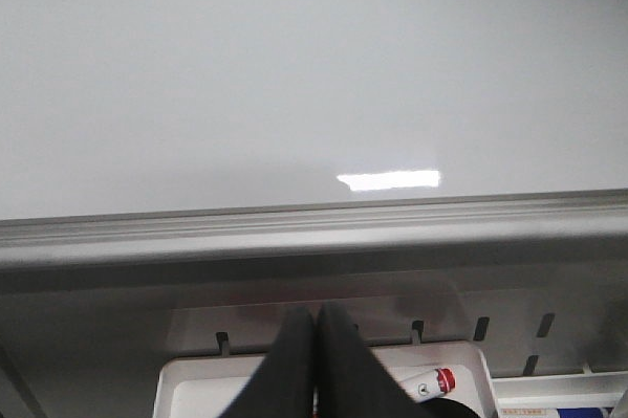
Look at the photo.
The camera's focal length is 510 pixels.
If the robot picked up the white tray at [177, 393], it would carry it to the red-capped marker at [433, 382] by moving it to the right in the frame.
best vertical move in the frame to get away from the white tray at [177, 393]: up
